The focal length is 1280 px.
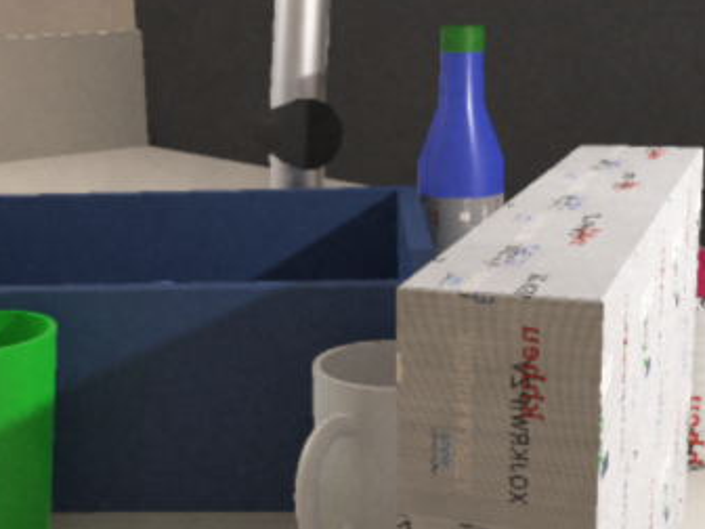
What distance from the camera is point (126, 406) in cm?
64.9

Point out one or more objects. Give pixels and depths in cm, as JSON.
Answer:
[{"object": "box", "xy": [542, 488], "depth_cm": 35.9}]

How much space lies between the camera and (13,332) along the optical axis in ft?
2.07

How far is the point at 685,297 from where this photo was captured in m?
0.58

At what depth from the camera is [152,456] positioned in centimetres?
65.5

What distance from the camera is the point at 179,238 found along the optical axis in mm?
922
